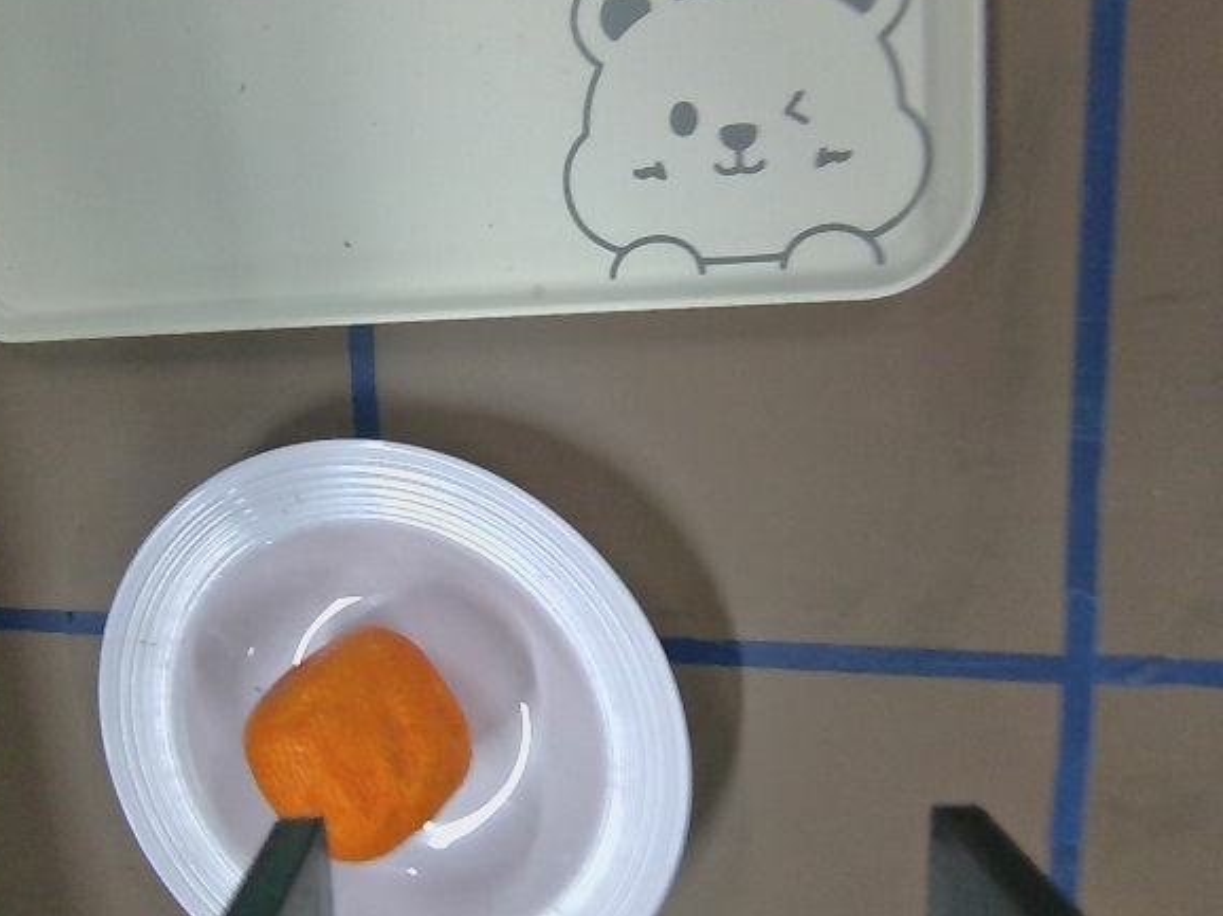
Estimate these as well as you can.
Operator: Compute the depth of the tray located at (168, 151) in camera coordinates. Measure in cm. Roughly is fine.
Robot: Around 35 cm
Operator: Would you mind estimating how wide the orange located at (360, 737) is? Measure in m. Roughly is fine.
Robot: Around 0.07 m
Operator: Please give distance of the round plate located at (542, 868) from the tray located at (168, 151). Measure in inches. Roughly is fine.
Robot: Around 12 in
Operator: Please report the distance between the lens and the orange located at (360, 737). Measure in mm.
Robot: Around 318 mm
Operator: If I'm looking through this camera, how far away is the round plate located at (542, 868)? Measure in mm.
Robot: Around 357 mm
